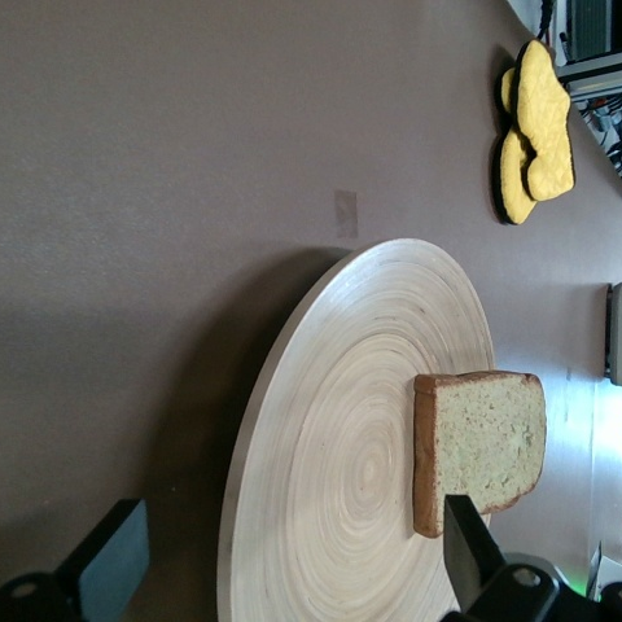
> Suppose I mirror this picture across its horizontal axis. Would the bread near x=487, y=434 then appear on the left or right?
right
> Would shoving the bread near x=487, y=434 rightward bring it closer to the middle of the picture?
no
